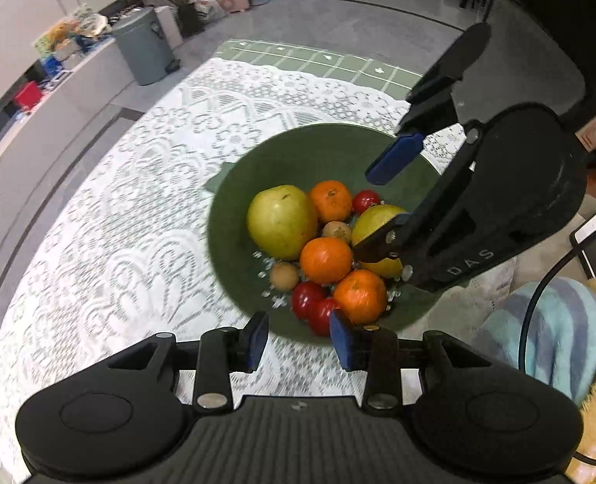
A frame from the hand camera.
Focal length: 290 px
Question: Which is closest to the camera between point 131,266 and point 136,150?
Answer: point 131,266

Question: how far away is point 404,317 from the camera in this shot
Report lengths in centimeters.
Answer: 20.0

Question: How far into the scene is point 294,210, counting from the camera in centimeters?
Answer: 24.5

Question: So how far is point 93,298 from point 364,363 in centimeters?
Answer: 34.3

Question: Depth estimate for point 93,298, please. Report lengths in centimeters.
Answer: 29.3

